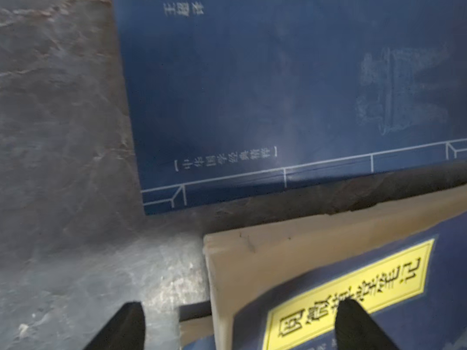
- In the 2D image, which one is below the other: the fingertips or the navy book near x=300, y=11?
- The fingertips.
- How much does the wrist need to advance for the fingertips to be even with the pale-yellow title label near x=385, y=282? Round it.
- 3 cm.
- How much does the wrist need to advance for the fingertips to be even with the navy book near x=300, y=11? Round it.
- 8 cm.
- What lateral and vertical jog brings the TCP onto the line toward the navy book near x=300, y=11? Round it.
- Right: 3 cm and up: 8 cm.
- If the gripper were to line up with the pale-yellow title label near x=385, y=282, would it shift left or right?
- Right.
